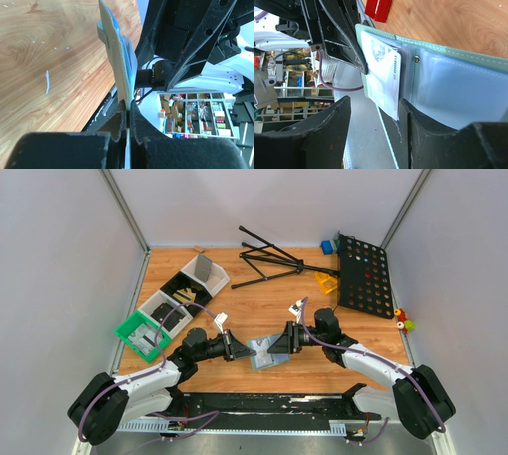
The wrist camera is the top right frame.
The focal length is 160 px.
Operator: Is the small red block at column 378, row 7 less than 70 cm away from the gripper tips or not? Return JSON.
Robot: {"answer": true}
